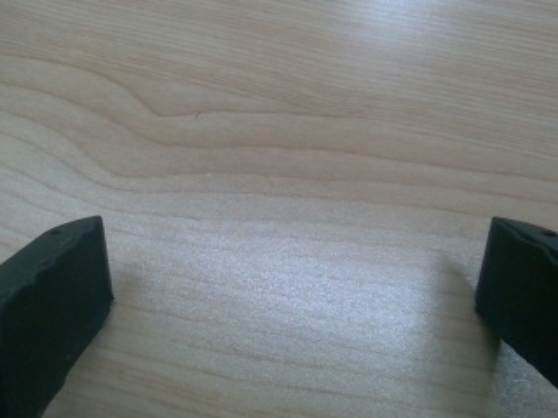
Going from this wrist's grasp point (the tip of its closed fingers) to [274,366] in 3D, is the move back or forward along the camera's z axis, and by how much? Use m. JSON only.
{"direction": "back", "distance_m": 0.020}

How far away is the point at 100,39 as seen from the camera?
0.137 m

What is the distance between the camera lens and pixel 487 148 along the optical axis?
12.2 centimetres

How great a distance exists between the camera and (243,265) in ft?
0.338

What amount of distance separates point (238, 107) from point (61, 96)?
60 millimetres

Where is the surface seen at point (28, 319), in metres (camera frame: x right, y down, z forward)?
(-0.040, 0.018, 0.057)

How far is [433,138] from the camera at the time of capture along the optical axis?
12.3 cm

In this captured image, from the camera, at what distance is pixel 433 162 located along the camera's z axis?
11.9 centimetres

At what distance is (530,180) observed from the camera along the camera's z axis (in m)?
0.118

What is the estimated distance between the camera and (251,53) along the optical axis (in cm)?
13.6

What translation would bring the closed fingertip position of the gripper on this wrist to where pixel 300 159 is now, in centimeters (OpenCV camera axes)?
(0.4, -2.2, 0.5)

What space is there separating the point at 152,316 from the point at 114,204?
3.5 cm

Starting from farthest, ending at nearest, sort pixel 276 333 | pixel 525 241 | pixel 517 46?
1. pixel 517 46
2. pixel 276 333
3. pixel 525 241

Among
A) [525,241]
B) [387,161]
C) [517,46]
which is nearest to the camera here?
[525,241]

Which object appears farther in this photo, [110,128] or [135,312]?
[110,128]

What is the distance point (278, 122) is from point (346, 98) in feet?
0.083

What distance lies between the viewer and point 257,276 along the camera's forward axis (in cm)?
10.2

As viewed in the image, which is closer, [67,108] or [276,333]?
[276,333]

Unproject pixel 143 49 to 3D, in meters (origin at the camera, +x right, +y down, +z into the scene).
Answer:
(-0.049, -0.058, 0.135)

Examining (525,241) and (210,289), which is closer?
(525,241)

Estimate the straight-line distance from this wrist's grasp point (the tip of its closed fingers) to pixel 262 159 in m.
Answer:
0.024

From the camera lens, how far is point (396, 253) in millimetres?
107

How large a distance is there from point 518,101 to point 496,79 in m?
0.011

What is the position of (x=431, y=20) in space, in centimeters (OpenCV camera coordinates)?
(5.8, -7.2, 14.7)

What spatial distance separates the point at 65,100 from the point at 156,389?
0.098 m

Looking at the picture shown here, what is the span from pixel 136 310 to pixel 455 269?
0.283 ft

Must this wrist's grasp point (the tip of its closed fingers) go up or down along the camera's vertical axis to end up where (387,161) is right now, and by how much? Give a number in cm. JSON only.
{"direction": "up", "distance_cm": 2.1}
